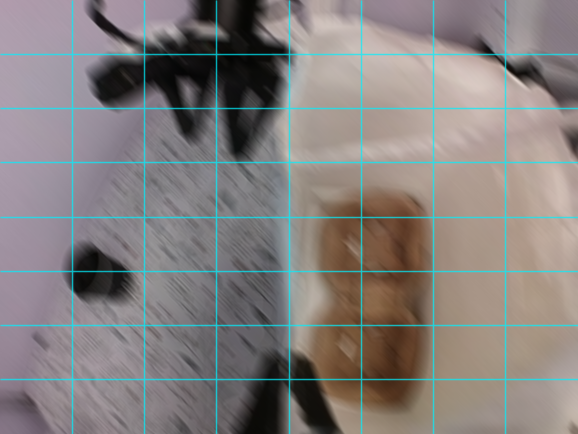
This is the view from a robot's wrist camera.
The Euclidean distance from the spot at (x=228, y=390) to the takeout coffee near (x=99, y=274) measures 26 centimetres.
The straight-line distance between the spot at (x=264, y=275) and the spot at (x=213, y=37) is 34 centimetres.
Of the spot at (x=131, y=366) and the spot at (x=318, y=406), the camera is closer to the spot at (x=318, y=406).
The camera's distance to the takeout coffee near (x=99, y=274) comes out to 41 centimetres.
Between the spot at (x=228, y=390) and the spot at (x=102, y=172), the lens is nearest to the spot at (x=228, y=390).
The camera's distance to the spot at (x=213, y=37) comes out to 19 centimetres.
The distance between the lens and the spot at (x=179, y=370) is 43 centimetres.
